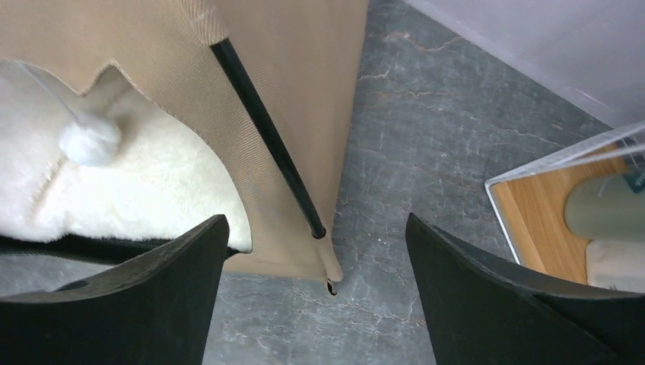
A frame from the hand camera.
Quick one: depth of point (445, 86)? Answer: 41.7 cm
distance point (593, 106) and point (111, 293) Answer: 55.9 cm
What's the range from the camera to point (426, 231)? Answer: 12.1 cm
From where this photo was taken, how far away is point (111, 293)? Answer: 6.7 cm
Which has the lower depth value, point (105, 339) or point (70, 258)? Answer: Point (105, 339)
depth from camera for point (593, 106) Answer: 43.1 cm
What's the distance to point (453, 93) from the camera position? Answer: 41.8 cm
